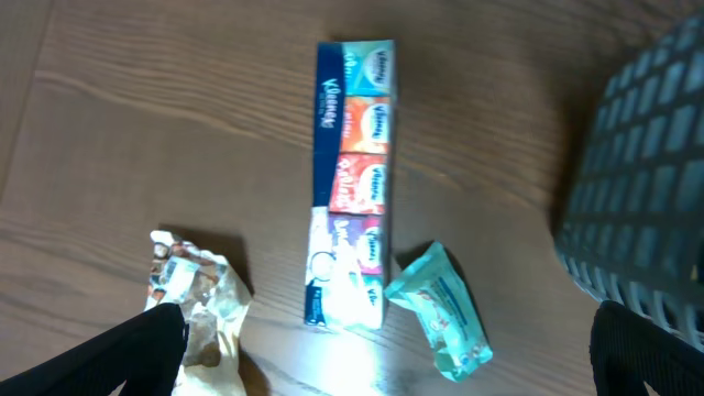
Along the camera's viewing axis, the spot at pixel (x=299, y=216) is 391 mm out.
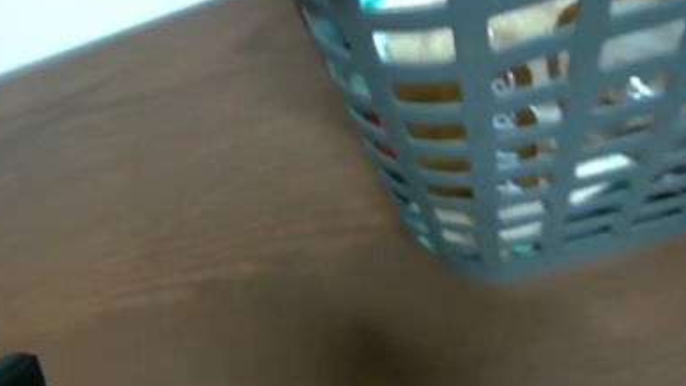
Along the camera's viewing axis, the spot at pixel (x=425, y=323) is 352 mm out.
